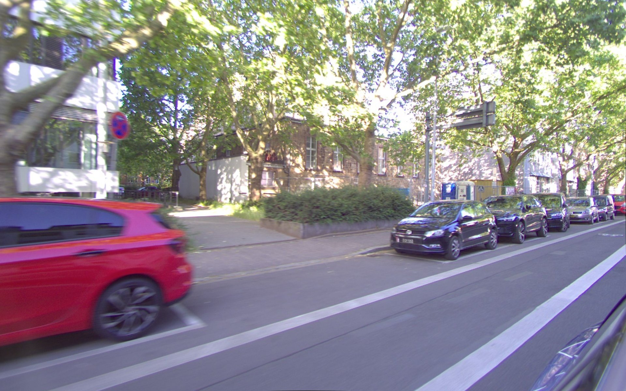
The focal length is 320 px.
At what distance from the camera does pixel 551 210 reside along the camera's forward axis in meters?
14.5

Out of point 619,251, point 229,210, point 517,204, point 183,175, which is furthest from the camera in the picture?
point 183,175

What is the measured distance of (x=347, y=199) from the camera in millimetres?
12010

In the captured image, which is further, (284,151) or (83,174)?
(284,151)

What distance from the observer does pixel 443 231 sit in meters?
7.81

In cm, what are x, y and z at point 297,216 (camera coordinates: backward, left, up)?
(-1056, 37, -77)

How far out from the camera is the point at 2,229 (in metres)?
2.90

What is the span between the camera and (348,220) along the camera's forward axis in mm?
11346

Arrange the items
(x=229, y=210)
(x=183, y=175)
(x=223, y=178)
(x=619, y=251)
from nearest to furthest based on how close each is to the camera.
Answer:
(x=619, y=251) < (x=229, y=210) < (x=223, y=178) < (x=183, y=175)

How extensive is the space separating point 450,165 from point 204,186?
110 feet

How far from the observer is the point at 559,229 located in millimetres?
14944

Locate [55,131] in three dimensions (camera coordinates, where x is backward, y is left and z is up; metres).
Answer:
(-16.64, 13.02, 2.98)

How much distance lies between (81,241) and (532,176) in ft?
153

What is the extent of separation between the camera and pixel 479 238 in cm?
865

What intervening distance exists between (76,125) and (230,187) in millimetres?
20957

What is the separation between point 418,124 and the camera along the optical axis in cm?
2869

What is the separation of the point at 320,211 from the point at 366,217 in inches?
88.8

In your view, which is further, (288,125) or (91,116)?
(288,125)

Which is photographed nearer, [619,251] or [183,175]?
[619,251]

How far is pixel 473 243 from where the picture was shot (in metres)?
8.56

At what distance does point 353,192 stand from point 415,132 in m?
20.0

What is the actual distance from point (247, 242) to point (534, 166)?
4168 cm

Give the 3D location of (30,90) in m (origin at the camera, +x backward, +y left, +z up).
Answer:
(-6.61, 5.69, 1.99)
